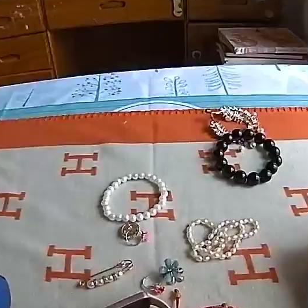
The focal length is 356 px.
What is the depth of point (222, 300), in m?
0.292
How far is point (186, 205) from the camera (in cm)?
37.9
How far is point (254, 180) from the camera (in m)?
0.386
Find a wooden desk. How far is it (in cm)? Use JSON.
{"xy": [113, 3], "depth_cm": 110.2}
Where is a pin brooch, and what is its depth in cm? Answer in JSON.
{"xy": [104, 275], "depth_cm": 31.7}
